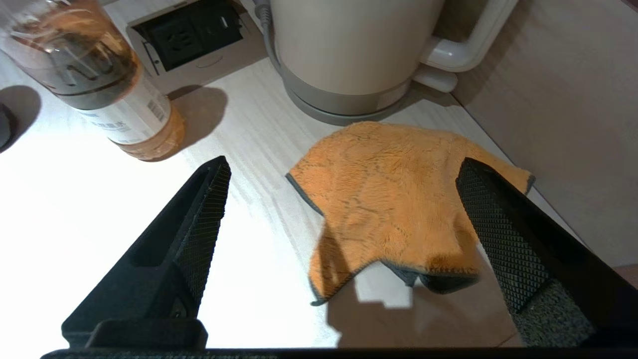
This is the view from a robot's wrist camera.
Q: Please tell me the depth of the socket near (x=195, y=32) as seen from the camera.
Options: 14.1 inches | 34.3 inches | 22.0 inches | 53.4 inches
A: 14.1 inches
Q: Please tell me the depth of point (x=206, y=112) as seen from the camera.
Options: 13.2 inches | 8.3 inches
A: 13.2 inches
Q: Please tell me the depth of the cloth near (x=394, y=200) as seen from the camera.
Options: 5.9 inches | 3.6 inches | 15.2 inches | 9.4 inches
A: 9.4 inches
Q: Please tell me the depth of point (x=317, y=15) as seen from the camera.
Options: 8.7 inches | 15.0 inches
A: 8.7 inches
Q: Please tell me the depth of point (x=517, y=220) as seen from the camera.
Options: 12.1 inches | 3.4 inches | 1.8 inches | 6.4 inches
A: 3.4 inches
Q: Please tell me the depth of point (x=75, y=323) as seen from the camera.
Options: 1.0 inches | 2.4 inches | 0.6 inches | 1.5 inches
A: 2.4 inches
